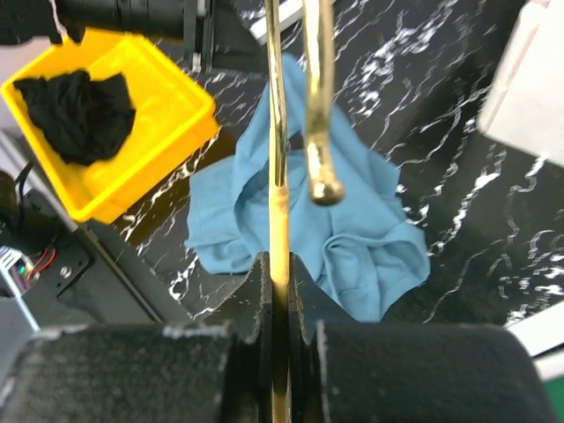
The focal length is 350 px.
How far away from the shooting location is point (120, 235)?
0.50 metres

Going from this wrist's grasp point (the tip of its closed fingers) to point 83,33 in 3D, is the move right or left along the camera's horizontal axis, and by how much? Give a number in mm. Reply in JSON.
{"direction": "left", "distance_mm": 186}

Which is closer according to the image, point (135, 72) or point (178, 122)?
point (178, 122)

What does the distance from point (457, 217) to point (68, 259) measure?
1.709 feet

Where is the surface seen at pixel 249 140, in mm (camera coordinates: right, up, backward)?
(-42, 89, -411)

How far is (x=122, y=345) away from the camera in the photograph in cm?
3.3

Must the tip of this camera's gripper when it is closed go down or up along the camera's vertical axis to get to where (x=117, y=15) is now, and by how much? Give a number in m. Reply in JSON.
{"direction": "up", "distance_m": 0.194}

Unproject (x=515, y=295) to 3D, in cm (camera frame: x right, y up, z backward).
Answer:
(23.7, -8.3, -35.2)

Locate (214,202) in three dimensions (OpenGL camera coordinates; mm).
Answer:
(-96, 18, -468)

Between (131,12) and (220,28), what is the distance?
7.8cm

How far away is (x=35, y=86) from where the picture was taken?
0.57m

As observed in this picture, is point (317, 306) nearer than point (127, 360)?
No

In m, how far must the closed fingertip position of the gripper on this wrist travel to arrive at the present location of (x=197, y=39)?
0.26

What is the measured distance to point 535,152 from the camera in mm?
400

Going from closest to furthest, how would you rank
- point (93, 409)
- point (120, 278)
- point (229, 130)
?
point (93, 409) < point (120, 278) < point (229, 130)

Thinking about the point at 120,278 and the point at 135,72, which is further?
the point at 135,72

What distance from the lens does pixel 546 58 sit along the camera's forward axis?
30.9cm

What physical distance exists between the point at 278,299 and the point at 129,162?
513mm

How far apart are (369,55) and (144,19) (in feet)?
1.11

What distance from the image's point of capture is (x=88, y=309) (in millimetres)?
456

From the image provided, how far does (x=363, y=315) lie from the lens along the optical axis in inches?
14.75

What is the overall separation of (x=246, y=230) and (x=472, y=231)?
263mm

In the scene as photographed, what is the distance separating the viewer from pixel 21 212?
0.45 metres

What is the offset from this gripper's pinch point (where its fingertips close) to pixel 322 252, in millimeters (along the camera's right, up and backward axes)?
(42, -22, -234)

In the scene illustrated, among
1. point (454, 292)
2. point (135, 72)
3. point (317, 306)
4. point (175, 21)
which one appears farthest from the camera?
point (135, 72)

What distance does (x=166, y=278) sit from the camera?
45.1 cm

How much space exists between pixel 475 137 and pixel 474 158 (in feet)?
0.10
